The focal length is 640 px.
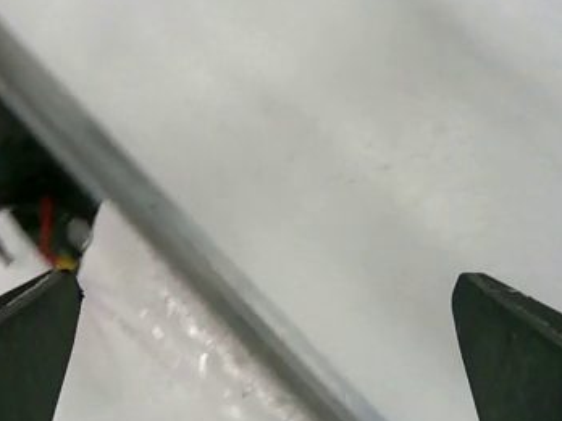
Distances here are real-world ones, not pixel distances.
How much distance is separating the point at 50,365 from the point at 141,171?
1.352 feet

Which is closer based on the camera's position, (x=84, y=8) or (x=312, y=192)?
(x=312, y=192)

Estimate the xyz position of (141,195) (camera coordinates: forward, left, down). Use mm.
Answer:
(538, 119, -12)

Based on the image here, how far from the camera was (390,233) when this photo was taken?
1.305ft

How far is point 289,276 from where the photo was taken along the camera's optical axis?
45.6cm

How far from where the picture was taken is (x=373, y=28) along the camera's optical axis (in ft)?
1.224

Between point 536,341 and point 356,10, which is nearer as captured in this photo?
point 536,341

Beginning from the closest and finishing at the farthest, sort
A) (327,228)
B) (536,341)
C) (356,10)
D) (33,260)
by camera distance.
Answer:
(536,341) < (356,10) < (327,228) < (33,260)

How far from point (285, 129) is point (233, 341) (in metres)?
0.181

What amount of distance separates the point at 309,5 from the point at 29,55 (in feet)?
1.071

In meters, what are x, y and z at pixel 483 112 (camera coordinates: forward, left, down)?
(0.345, -0.109, -0.053)

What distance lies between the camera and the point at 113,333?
1.991ft

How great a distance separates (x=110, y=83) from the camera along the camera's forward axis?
532mm

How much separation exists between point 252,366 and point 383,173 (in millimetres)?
201

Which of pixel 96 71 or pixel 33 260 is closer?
pixel 96 71

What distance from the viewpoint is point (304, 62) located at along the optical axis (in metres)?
0.408

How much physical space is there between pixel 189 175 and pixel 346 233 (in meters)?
0.145

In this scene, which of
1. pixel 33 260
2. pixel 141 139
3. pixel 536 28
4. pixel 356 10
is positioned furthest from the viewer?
pixel 33 260

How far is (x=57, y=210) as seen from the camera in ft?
2.019

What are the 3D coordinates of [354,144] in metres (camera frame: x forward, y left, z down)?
(0.399, -0.046, -0.041)

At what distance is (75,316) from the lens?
0.485 ft

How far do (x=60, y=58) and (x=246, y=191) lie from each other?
238 mm

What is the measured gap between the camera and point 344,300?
1.414ft
